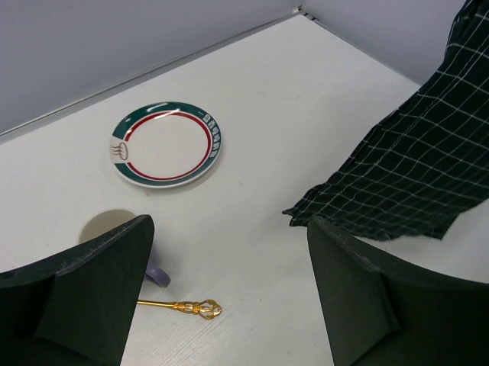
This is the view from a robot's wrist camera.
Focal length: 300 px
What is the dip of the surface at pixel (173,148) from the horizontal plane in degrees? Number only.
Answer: 1
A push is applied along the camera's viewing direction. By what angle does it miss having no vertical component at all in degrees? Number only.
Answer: 57
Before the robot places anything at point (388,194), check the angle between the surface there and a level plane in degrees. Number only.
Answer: 82
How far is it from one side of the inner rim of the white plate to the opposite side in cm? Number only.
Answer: 18
